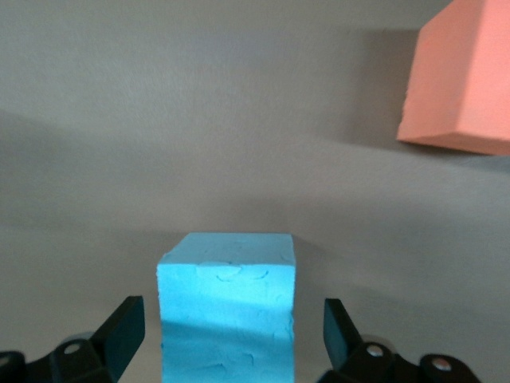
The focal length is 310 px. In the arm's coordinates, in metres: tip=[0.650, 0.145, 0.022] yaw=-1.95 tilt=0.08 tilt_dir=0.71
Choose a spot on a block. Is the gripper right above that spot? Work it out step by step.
Block: at (227, 303)
Spot straight below the gripper: (236, 305)
Error right in the picture ≈ 0.001 m
Error up in the picture ≈ 0.014 m
Picture right, in the arm's axes = (cos(yaw), sin(yaw)) = (cos(-1.95), sin(-1.95)) = (-0.370, -0.929)
Picture up, in the arm's axes = (-sin(yaw), cos(yaw)) = (0.929, -0.370)
Move = error right × picture right + error up × picture up = 0.001 × (-0.370, -0.929) + 0.014 × (0.929, -0.370) = (0.013, -0.006) m
Target = tip + move = (0.650, 0.145) + (0.013, -0.006) = (0.663, 0.139) m
Length of the move = √(0.013² + (-0.006)²) = 0.014 m
Lined up (within 0.02 m)? 0.014 < 0.02, so yes
